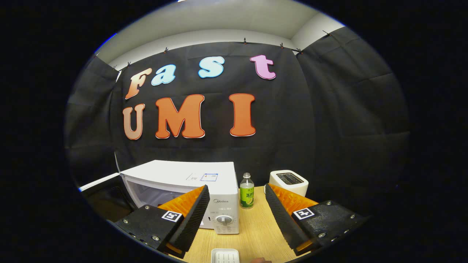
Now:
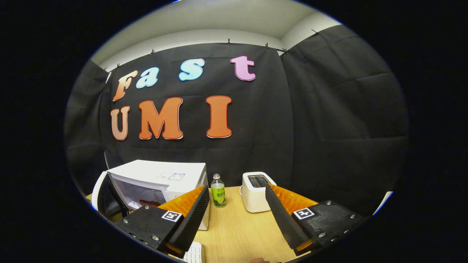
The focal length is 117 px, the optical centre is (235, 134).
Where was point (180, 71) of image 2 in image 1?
[199, 68]
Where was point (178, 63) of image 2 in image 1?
[196, 60]
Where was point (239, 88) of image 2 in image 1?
[261, 87]
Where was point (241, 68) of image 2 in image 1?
[261, 66]
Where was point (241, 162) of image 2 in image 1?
[265, 160]
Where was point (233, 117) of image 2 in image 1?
[256, 115]
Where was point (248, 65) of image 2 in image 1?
[268, 64]
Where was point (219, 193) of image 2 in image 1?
[249, 193]
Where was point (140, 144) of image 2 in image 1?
[156, 143]
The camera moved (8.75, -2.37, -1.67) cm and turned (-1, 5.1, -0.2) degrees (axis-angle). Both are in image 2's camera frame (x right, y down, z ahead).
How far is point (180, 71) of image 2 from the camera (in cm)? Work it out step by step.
In image 1: (199, 68)
Lens distortion: too large to triangulate
Depth ~ 67.9 cm
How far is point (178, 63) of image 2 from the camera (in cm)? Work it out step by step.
In image 1: (196, 60)
Lens distortion: too large to triangulate
Depth ~ 67.3 cm
